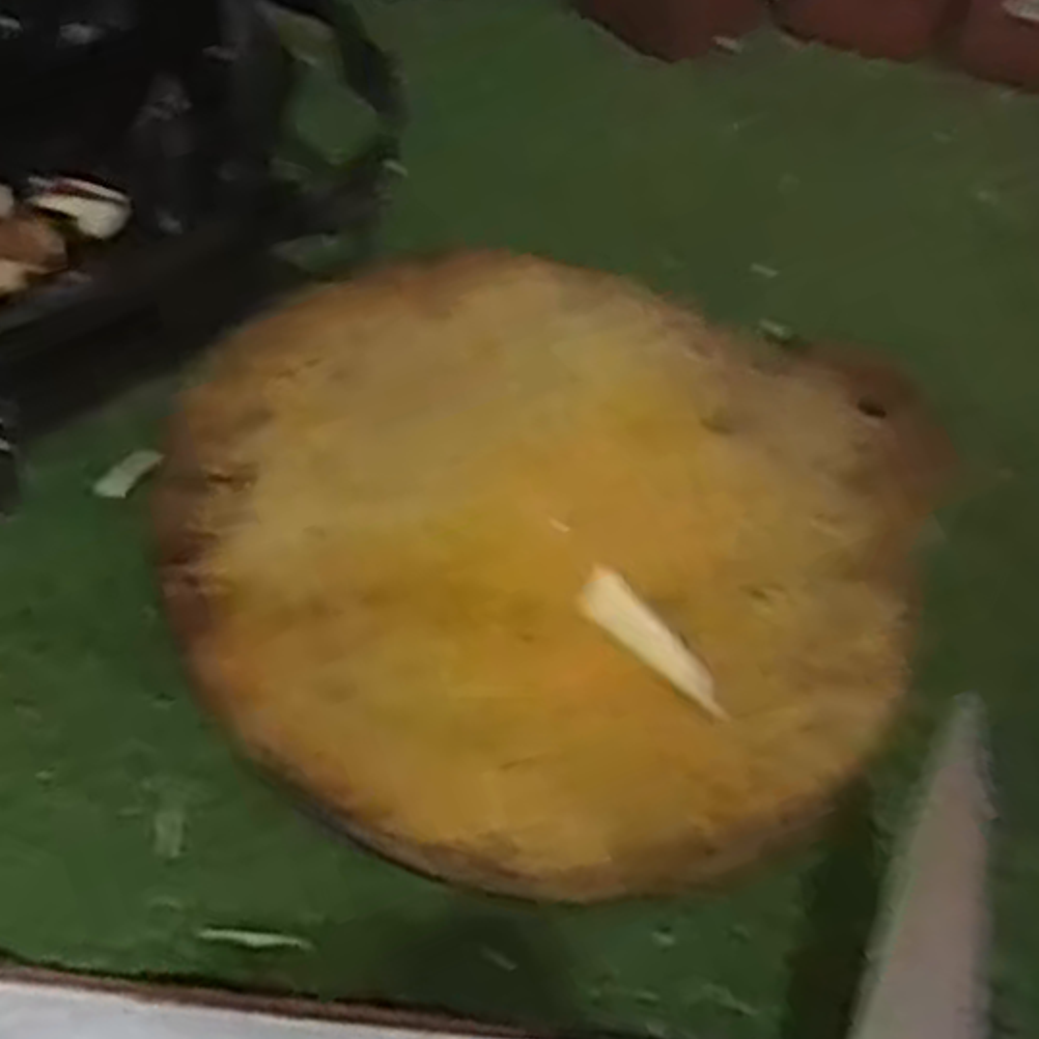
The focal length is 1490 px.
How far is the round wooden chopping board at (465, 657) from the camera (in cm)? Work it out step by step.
Edges: (150, 496), (942, 496)
True size ≈ 25.6 cm
Apparent size = 942 − 150 = 792 px
Depth = focal length × true size / apparent size = 1490 × 25.6 / 792 = 48.2 cm
